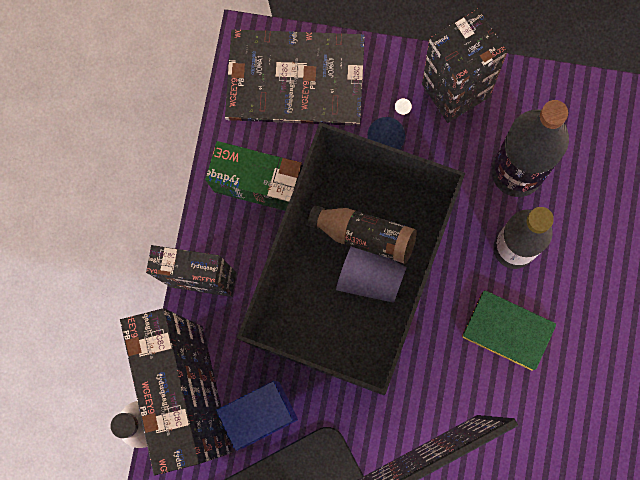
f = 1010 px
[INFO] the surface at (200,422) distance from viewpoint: 123 cm
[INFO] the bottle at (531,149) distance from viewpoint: 126 cm
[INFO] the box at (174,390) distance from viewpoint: 116 cm
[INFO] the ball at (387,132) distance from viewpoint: 143 cm
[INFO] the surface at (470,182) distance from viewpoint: 147 cm
